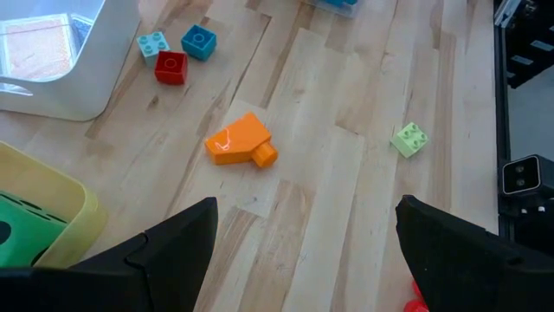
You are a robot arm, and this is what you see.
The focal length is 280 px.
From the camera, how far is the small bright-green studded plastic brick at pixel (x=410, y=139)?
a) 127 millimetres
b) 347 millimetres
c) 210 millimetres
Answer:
b
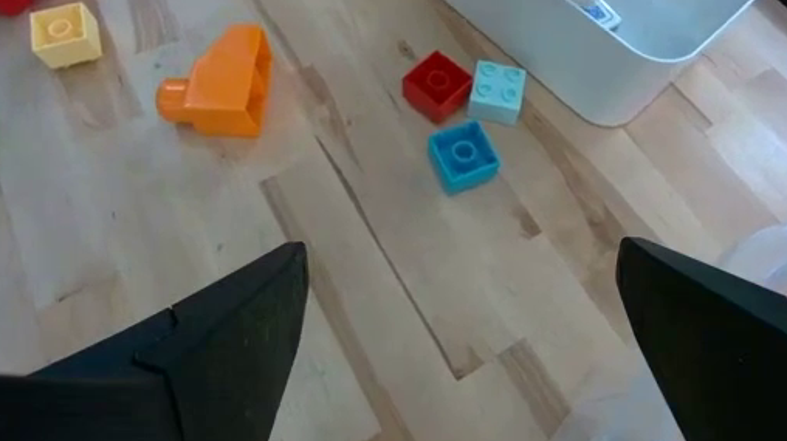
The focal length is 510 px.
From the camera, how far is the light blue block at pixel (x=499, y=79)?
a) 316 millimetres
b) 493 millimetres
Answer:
a
